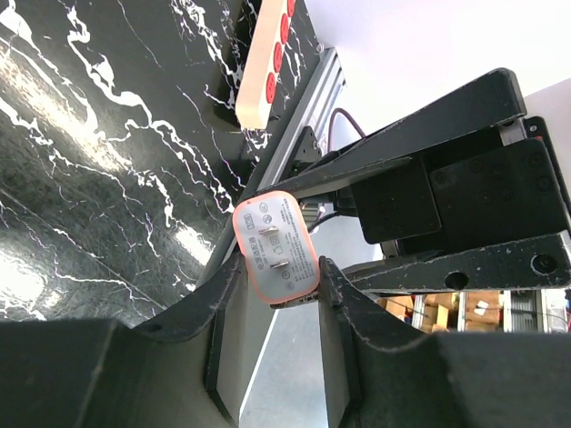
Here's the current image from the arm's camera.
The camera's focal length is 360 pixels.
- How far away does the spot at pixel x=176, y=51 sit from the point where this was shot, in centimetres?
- 34.6 centimetres.
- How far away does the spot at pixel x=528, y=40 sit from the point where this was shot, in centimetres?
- 56.8 centimetres.
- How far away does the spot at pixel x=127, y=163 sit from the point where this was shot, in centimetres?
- 30.2 centimetres.
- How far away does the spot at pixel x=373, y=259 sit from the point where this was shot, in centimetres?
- 95.4 centimetres.
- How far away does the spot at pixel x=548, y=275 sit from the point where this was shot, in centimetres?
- 13.6 centimetres.
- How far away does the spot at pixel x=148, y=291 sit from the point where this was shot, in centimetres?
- 32.3 centimetres.
